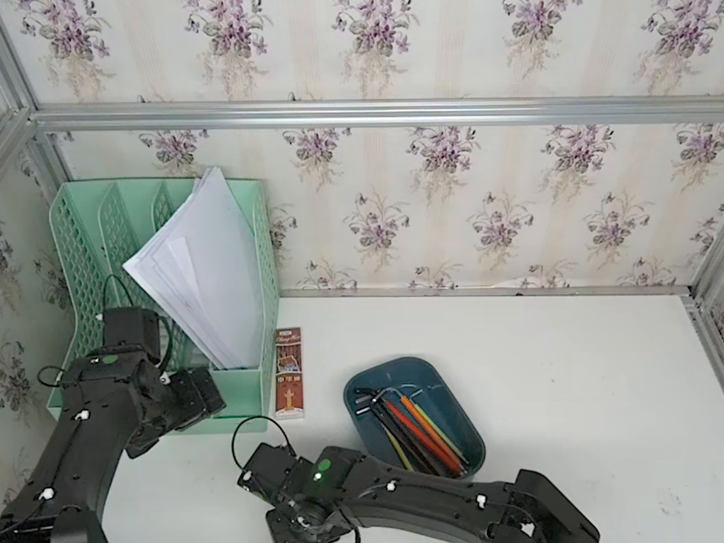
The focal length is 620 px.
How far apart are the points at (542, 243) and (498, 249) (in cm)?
8.5
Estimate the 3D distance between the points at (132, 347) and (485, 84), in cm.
66.8
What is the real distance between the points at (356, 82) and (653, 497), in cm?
78.7
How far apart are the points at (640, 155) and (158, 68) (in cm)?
80.2
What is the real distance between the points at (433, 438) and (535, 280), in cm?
44.9
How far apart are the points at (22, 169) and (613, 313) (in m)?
1.085
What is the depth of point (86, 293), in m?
1.091
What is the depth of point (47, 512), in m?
0.459
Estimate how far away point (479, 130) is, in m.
1.030
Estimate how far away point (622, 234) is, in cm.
120.0
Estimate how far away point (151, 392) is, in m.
0.654
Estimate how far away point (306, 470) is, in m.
0.723
